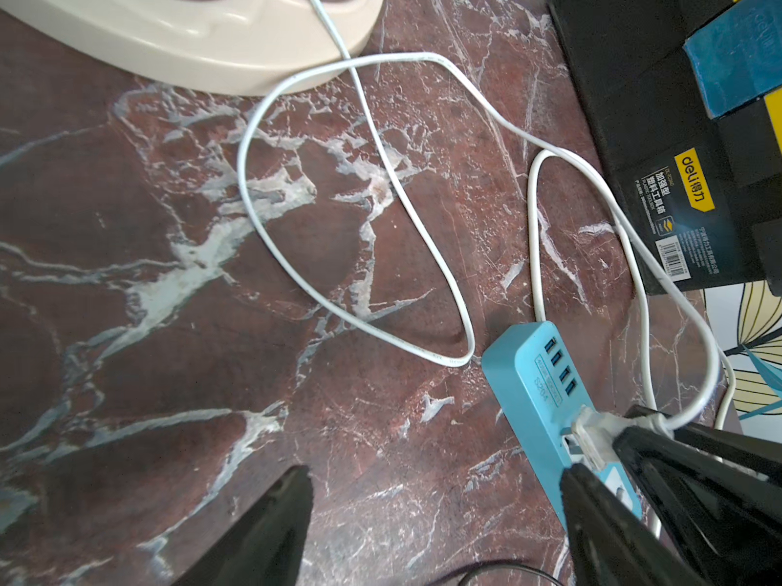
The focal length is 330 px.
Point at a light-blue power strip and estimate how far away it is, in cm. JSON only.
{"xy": [529, 369], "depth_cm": 20.2}
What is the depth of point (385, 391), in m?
0.181
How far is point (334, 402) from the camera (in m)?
0.165
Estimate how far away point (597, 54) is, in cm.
32.9
